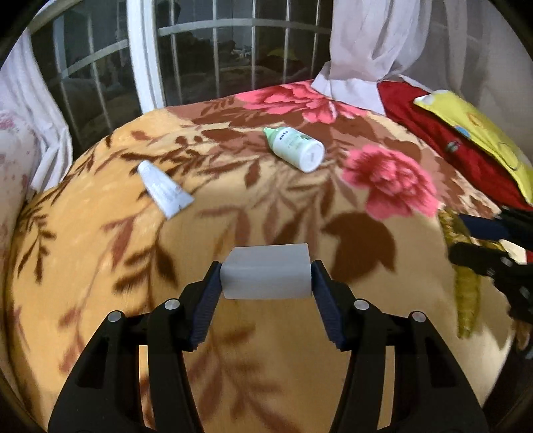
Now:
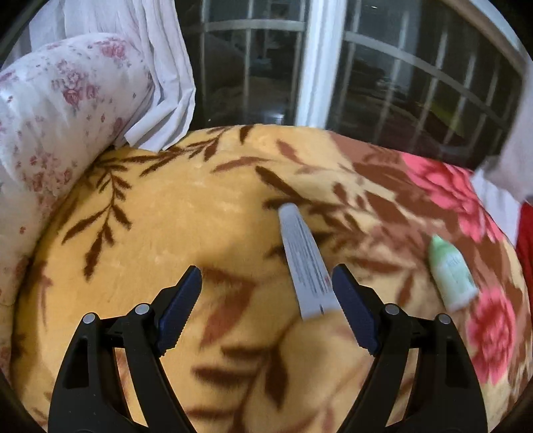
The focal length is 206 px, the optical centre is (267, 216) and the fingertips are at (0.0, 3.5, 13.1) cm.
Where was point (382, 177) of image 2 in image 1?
[219, 117]
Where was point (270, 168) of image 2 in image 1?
[130, 151]
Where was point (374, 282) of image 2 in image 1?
[220, 178]
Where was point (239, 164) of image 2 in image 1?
[109, 160]
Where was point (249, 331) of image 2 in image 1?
[136, 243]
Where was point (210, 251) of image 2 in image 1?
[104, 216]
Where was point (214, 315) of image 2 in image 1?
[114, 247]
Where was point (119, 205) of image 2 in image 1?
[44, 230]
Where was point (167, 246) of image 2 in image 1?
[79, 231]
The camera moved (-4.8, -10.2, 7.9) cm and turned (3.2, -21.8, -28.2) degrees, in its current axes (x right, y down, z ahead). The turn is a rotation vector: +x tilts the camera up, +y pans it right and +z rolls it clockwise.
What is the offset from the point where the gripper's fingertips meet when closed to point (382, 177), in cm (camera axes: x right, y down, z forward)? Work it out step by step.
Same point in image 1: (219, 117)
Lens distortion: too large to triangulate
Estimated depth ≈ 29.0 cm
Right of the camera ≈ 18.4 cm
Down from the camera ≈ -6.3 cm
From the fingertips = (right, down, depth) - fingertips = (18.4, -6.3, 29.0) - (0.0, 3.5, 13.1) = (18.4, -9.8, 15.9) cm
If I closed now, would that point be between the fingertips? no
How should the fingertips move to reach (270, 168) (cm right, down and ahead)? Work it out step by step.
Same point in image 1: (130, 151)
Lens distortion: too large to triangulate
Estimated depth ≈ 27.3 cm
Right of the camera = (x - centre x) × depth / focal length = (270 - 267) × 27.3 / 206 = 0.4 cm
Down from the camera = (y - centre y) × depth / focal length = (168 - 216) × 27.3 / 206 = -6.4 cm
From the fingertips = (right, down, depth) - fingertips = (0.4, -6.4, 27.3) - (0.0, 3.5, 13.1) = (0.4, -9.9, 14.2) cm
If I closed now, would that point be between the fingertips? no
